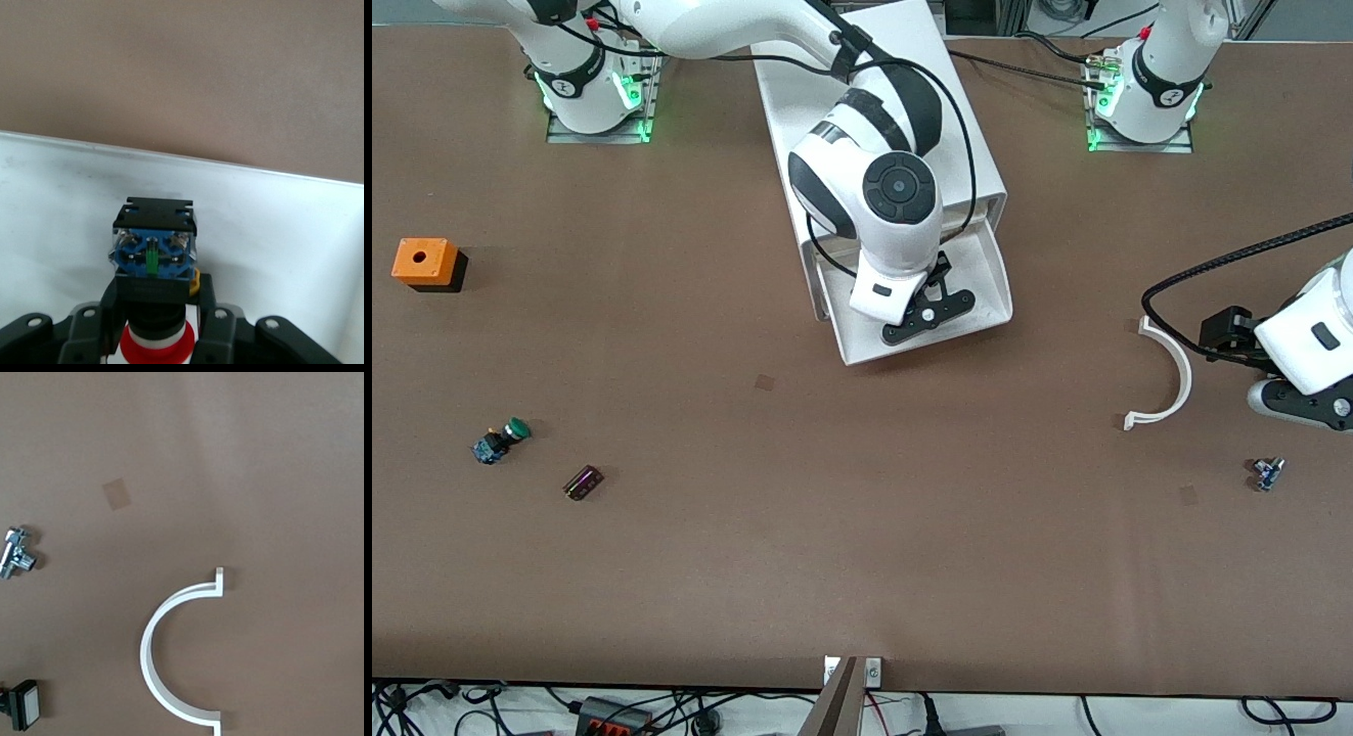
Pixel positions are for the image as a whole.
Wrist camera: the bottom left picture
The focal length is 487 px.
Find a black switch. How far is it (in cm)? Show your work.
Position in the image: (18, 704)
Endpoints: (10, 689), (16, 730)
Apparent size = √((16 − 10)² + (730 − 689)²) = 41 px
Actual size ≈ 4.9 cm
Depth = focal length × actual size / apparent size = 487 × 4.9 / 41 = 58.2 cm
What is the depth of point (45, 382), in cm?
49.9
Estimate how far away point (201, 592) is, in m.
0.523
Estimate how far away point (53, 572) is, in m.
0.542
